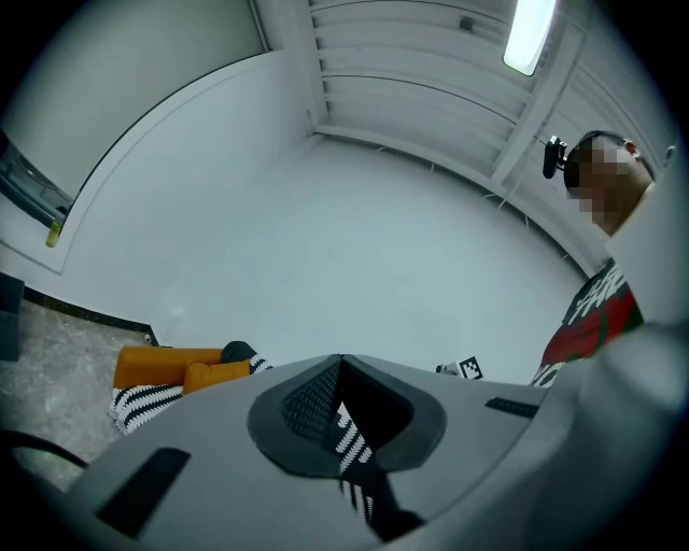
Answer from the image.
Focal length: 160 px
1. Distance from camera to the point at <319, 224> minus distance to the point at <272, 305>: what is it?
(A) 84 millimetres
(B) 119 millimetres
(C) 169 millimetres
(C) 169 millimetres
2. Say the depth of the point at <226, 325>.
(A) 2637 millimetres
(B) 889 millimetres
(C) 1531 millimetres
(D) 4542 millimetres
(B) 889 millimetres
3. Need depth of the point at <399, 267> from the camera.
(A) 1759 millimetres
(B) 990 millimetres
(B) 990 millimetres
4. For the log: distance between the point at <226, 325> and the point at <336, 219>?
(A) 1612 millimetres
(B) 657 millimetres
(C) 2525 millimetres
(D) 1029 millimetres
(D) 1029 millimetres
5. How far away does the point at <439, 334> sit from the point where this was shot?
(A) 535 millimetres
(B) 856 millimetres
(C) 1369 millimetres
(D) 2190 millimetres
(B) 856 millimetres
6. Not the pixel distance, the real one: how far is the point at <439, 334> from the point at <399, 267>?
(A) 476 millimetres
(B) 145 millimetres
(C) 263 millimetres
(A) 476 millimetres
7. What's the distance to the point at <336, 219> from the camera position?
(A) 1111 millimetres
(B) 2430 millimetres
(A) 1111 millimetres
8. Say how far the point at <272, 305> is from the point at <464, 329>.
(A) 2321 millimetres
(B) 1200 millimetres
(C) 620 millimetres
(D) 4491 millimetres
(B) 1200 millimetres
